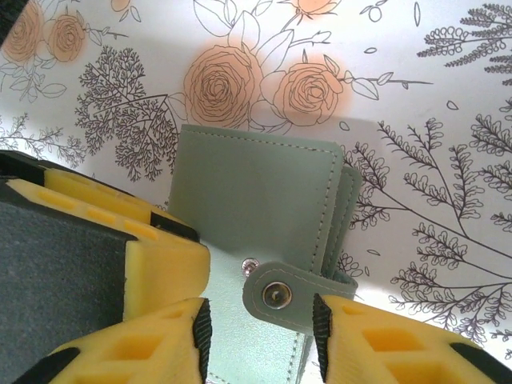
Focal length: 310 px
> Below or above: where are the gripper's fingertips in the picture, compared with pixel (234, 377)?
Above.
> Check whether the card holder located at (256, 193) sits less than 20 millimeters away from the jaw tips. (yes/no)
No.
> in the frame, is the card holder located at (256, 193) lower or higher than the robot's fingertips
Higher.
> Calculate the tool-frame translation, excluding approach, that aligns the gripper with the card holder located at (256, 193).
2 millimeters to the left, 21 millimeters up.
